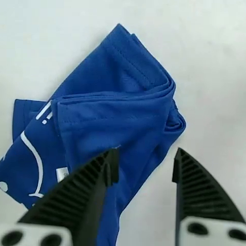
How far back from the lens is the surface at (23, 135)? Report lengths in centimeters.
18.2cm

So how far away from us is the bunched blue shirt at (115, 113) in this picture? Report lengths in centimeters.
16.1cm

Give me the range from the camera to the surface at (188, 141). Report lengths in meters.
0.201m

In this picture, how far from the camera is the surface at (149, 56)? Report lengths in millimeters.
158mm

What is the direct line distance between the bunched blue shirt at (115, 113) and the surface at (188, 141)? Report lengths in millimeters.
78mm

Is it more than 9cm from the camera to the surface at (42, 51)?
yep

